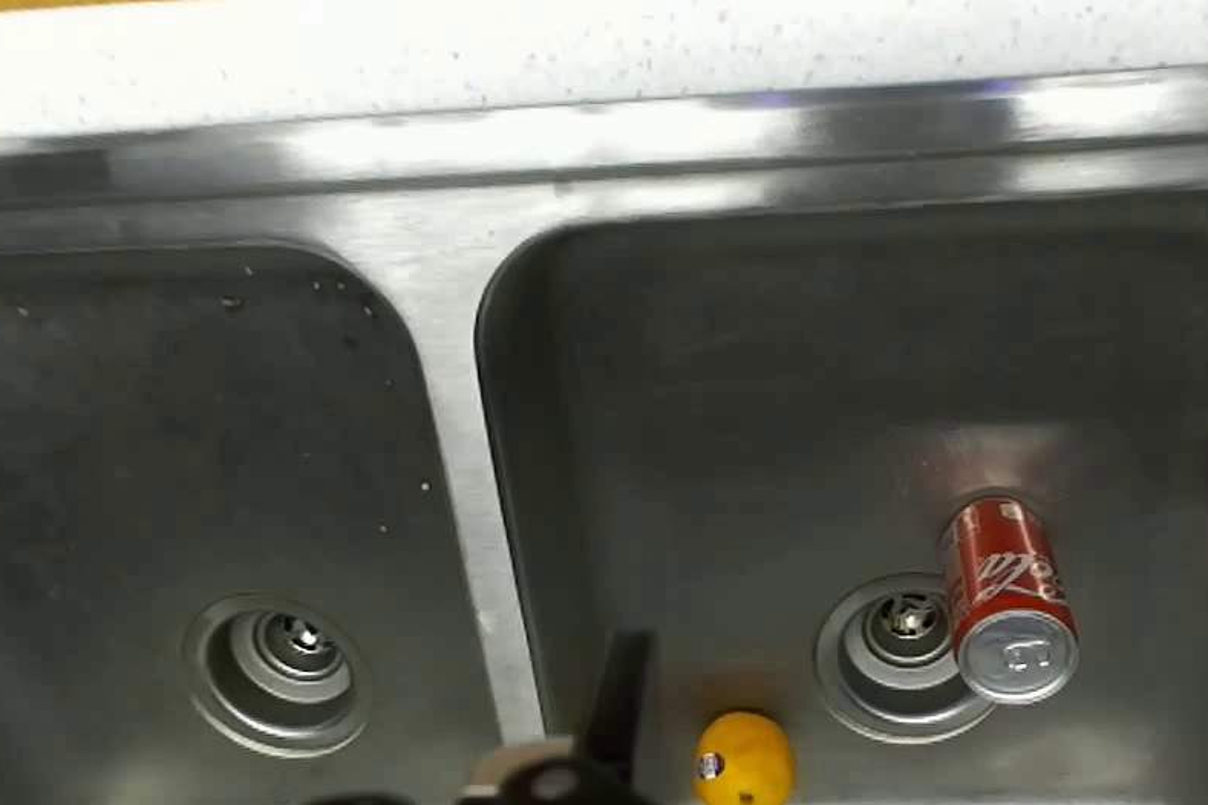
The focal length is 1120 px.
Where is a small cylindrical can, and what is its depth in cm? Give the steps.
Pixel: (1015, 632)
Edge pixels: (950, 611), (1061, 589)
Size in pixels = √((1061 − 950)² + (611 − 589)²) = 113 px
True size ≈ 5.2 cm
Depth = focal length × true size / size in pixels = 1120 × 5.2 / 113 = 51.5 cm
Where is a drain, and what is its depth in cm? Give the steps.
Pixel: (273, 663)
Edge pixels: (184, 642), (368, 711)
Size in pixels = √((368 − 184)² + (711 − 642)²) = 197 px
True size ≈ 11.3 cm
Depth = focal length × true size / size in pixels = 1120 × 11.3 / 197 = 64.2 cm
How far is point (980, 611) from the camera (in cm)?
50.9
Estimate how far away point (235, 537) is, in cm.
62.2
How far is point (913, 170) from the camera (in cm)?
38.6
